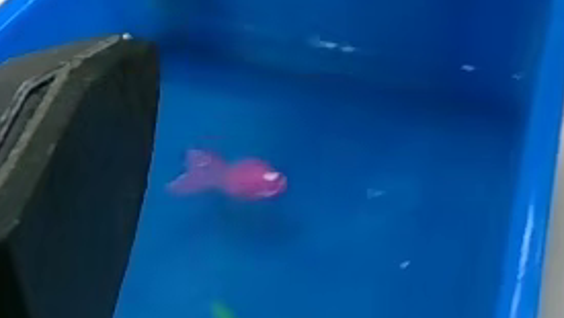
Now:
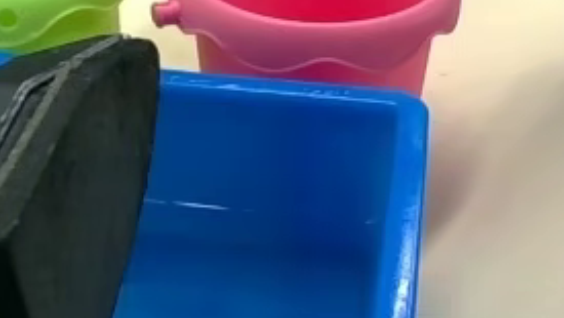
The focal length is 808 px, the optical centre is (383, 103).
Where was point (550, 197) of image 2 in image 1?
out of view
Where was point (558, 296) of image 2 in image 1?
out of view
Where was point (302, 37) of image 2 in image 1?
out of view
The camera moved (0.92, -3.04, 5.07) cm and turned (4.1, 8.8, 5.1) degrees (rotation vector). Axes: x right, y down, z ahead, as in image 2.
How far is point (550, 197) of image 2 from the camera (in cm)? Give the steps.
Match in image 1: out of view, so can't triangulate
Depth ~ 36.6 cm
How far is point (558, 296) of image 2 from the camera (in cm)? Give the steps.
Match in image 1: out of view, so can't triangulate
Depth ~ 32.0 cm
